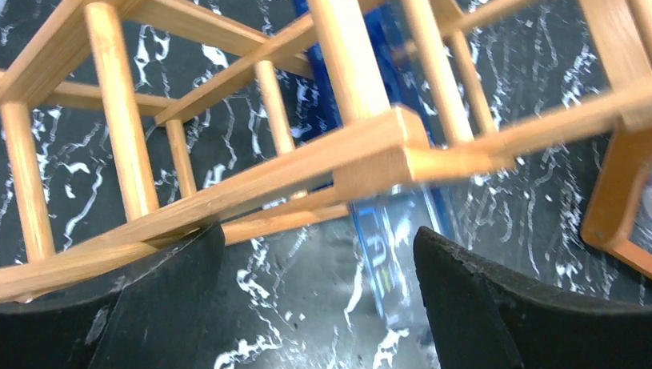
What's the distance to the point at (x=165, y=270) from the camera position, in millimeters? Format: JSON
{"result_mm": 95}
How much more distant from the viewpoint is the point at (x=134, y=62) than the point at (x=434, y=286), in millimeters? Format: JSON
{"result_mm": 182}
What's nearer the camera in this picture, the point at (x=204, y=94) or the point at (x=330, y=302)? Format: JSON
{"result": "point at (x=204, y=94)"}
What's the distance from my viewpoint to the point at (x=97, y=226), in millimeters? Format: JSON
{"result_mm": 274}
Give me the depth of the point at (x=264, y=144). [millimeters] Format: JSON
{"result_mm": 313}
